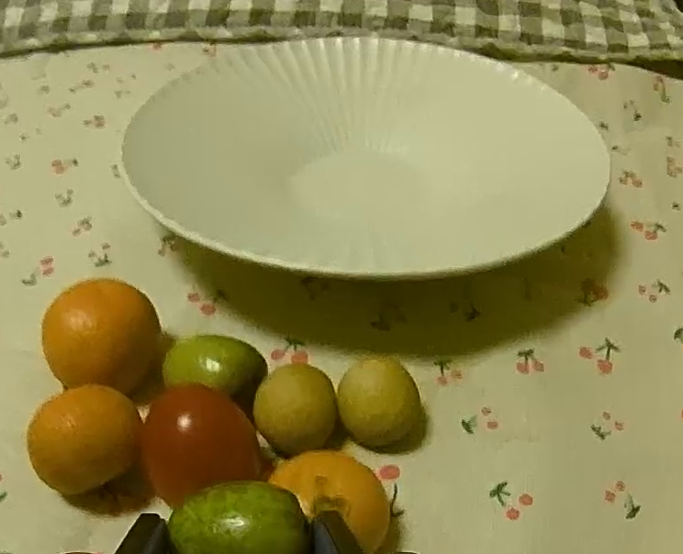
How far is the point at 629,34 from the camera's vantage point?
0.429 m

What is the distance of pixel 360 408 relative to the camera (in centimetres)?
20.4

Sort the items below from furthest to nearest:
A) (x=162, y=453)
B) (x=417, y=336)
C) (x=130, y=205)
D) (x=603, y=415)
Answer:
(x=130, y=205) → (x=417, y=336) → (x=603, y=415) → (x=162, y=453)

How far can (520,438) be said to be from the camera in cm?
21.3

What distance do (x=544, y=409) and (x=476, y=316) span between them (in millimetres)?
49

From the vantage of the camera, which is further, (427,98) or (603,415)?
(427,98)

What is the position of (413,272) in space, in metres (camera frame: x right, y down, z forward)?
(0.022, -0.001, 0.212)

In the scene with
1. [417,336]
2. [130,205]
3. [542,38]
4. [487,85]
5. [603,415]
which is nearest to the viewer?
[603,415]

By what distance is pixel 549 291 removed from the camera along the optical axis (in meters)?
0.270

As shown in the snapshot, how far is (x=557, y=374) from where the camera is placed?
0.235 meters

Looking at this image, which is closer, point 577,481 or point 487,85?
point 577,481

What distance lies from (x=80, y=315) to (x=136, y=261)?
0.070m

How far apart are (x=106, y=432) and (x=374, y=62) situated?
26.2 centimetres

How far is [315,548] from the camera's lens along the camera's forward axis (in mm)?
121

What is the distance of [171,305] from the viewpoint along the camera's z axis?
0.858 feet

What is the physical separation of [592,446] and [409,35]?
0.315 m

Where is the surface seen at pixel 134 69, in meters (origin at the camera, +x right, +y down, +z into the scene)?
(-0.138, -0.146, 0.442)

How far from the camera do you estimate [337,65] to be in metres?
0.366

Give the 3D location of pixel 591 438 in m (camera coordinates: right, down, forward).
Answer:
(0.085, 0.051, 0.214)

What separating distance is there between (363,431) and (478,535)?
4.7 cm

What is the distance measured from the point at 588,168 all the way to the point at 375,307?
0.363ft

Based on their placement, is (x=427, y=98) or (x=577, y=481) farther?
(x=427, y=98)

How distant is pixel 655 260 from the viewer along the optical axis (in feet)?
0.951
